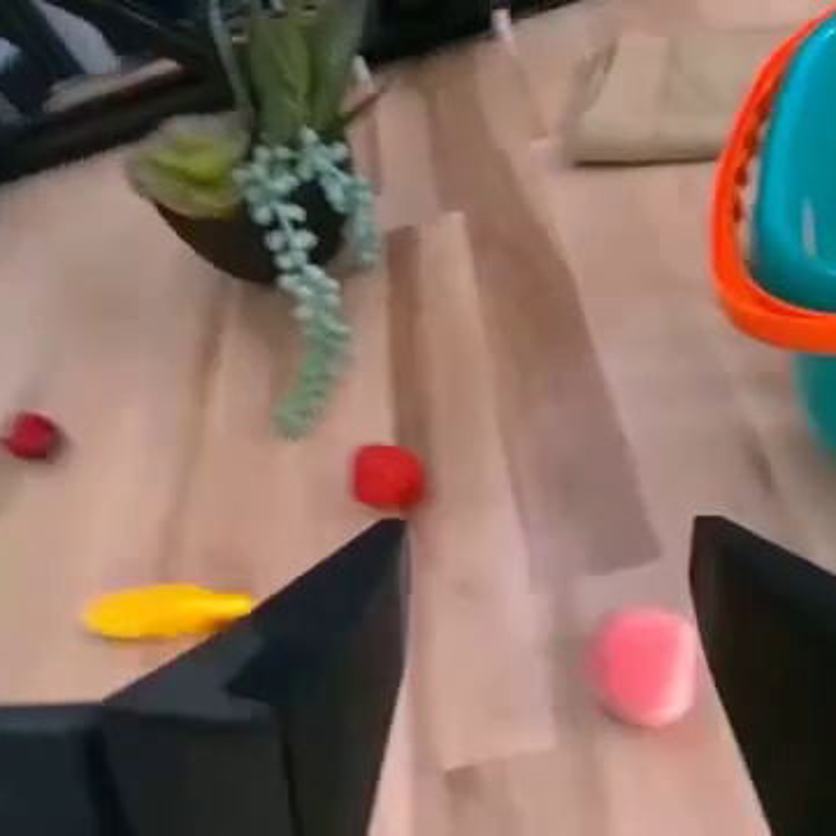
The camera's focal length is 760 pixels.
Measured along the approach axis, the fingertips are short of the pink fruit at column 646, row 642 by 3 inches.
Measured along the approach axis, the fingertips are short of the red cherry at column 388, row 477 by 6 inches.
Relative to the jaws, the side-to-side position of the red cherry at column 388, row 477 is 2 inches to the left.
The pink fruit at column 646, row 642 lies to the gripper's right.
